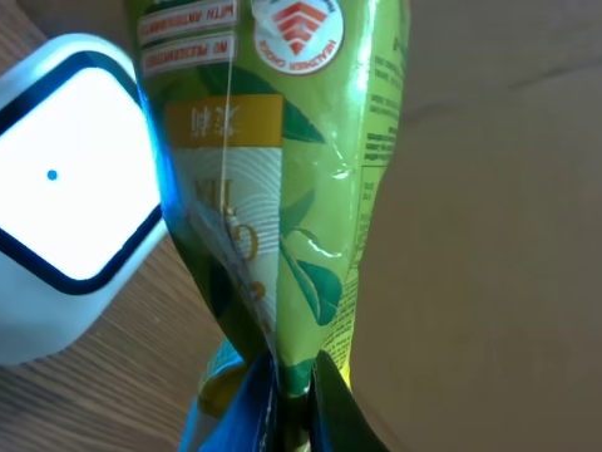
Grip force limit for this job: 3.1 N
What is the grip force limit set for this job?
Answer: 3.1 N
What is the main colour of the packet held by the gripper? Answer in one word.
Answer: Green
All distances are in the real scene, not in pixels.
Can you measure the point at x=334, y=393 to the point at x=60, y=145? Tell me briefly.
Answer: About 5.7 inches, straight-line.
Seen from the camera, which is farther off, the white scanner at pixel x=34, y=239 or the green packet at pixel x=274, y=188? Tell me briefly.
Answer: The white scanner is further away.
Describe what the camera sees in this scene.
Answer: A shiny packet with leaf pictures and printed labels is held by dark gripper fingers at the bottom of the view. To the left is a white device with a brightly glowing, black-edged square face, resting on a wood-look surface. A plain brownish surface fills the right side.
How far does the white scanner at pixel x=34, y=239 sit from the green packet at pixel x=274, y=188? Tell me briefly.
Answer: roughly 4.8 inches
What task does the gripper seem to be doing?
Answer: Handling a packet, perhaps to scan it
